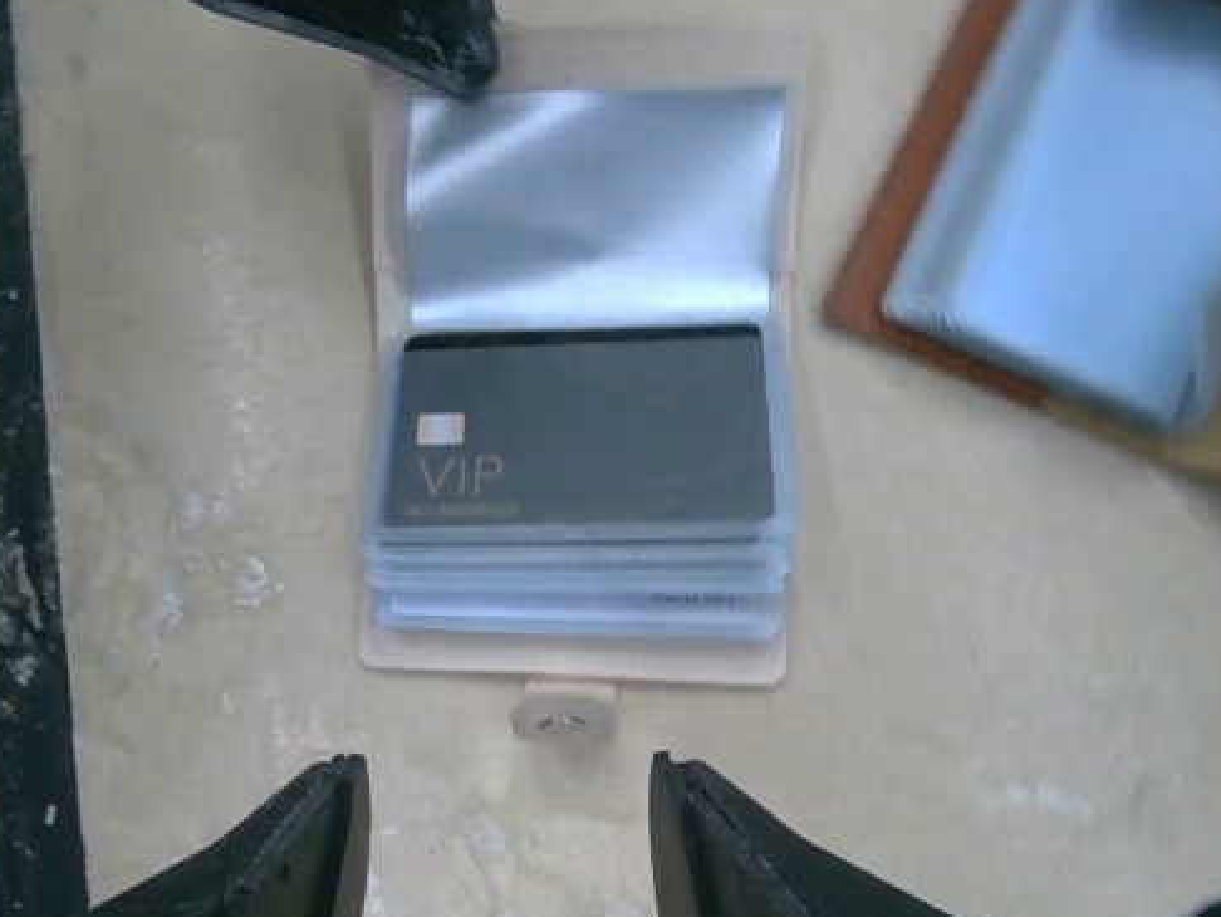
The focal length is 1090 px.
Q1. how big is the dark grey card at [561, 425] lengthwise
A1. ~8.6 centimetres

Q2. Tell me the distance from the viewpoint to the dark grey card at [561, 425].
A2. ~25.4 centimetres

